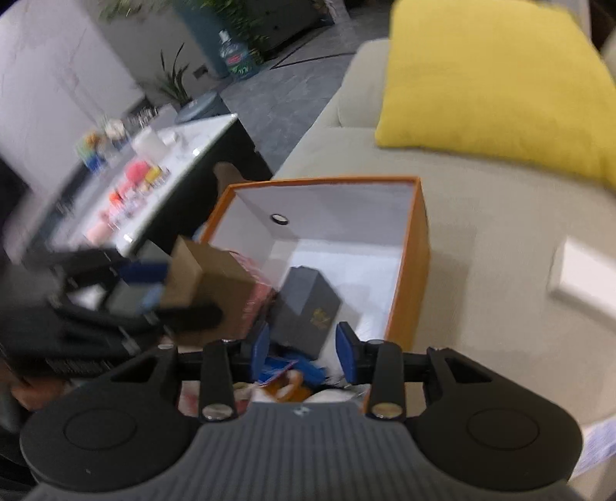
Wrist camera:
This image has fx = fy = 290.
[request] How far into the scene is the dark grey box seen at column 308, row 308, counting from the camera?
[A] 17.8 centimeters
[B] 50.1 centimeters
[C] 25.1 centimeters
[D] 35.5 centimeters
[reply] [C]
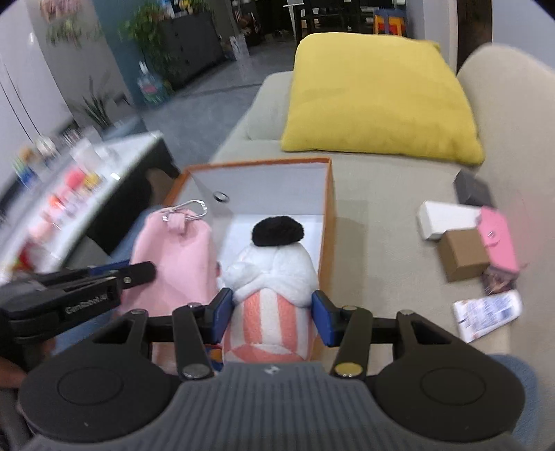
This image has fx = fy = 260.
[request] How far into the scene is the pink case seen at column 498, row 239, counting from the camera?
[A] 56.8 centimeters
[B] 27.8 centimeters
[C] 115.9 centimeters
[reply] [B]
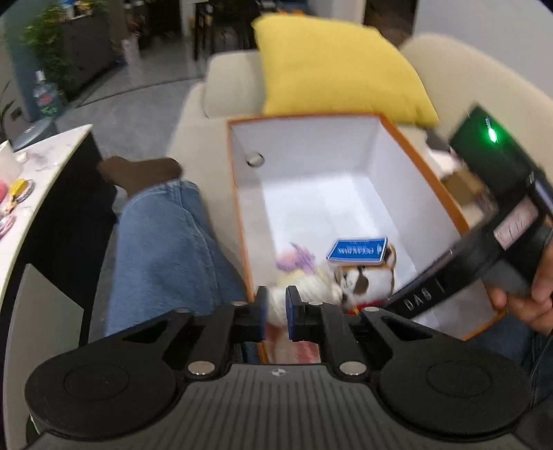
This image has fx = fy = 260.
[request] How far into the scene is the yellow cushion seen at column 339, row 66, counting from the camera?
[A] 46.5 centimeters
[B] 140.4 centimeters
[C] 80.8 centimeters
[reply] [A]
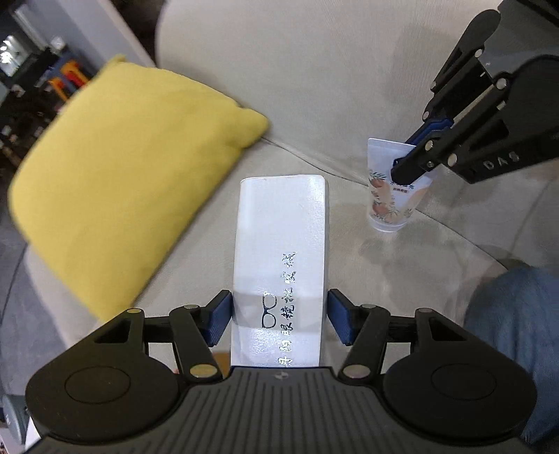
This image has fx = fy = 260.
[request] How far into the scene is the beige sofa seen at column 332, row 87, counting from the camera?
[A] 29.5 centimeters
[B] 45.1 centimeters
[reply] [A]
